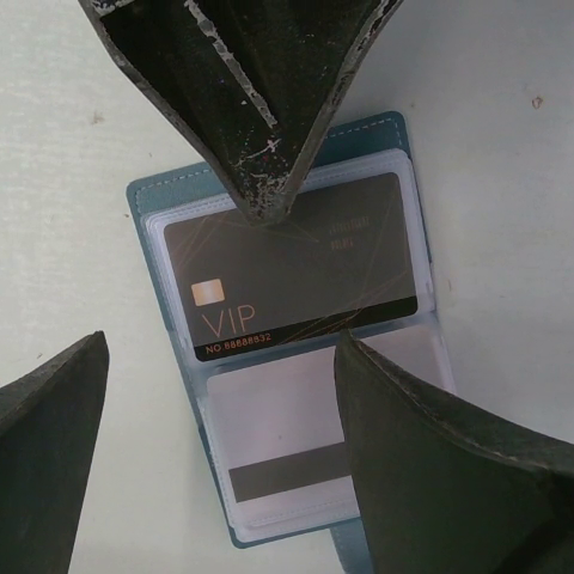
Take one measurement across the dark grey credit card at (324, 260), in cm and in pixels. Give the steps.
Real span ≈ 8.5 cm
Edge pixels: (180, 293), (408, 242)
Span in the image = √((408 - 180)² + (293 - 242)²) = 234 px
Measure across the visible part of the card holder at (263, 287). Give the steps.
Real span ≈ 9.8 cm
Edge pixels: (181, 368), (433, 299)
Span in the image = √((433 - 181)² + (368 - 299)²) = 261 px
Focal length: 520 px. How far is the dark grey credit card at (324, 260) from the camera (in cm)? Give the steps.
Distance = focal length × real span / span in the image = 520 × 8.5 / 234 = 18.9 cm
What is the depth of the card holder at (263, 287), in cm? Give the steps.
Distance = focal length × real span / span in the image = 520 × 9.8 / 261 = 19.5 cm
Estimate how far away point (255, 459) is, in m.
0.191
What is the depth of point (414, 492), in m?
0.087
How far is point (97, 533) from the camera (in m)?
0.222
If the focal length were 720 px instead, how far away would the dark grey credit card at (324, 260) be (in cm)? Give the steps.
Distance = focal length × real span / span in the image = 720 × 8.5 / 234 = 26.2 cm
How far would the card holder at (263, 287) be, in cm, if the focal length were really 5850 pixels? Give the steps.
Distance = focal length × real span / span in the image = 5850 × 9.8 / 261 = 219.7 cm
